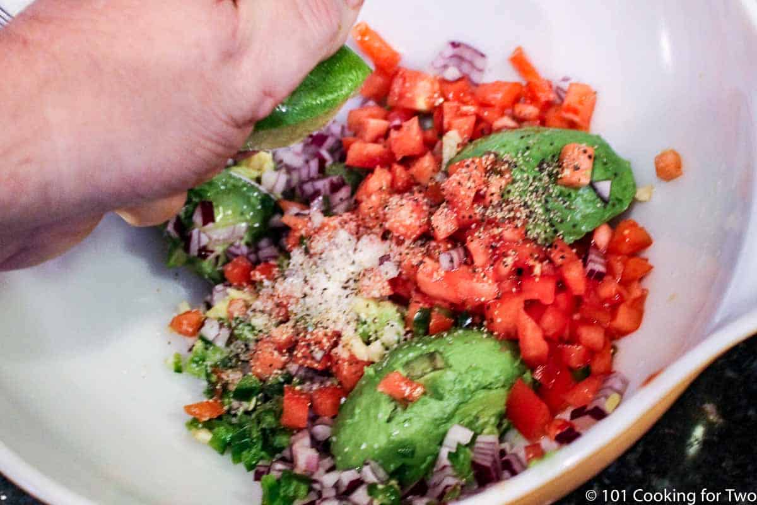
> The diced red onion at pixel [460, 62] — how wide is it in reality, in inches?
0.9 in
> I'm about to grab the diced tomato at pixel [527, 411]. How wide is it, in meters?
0.014 m
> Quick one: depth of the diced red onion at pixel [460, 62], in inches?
16.9 in
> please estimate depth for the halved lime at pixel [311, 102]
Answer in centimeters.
33.5 cm
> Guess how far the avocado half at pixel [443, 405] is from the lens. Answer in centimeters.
34.5 cm
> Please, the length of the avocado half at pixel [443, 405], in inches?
3.0 in
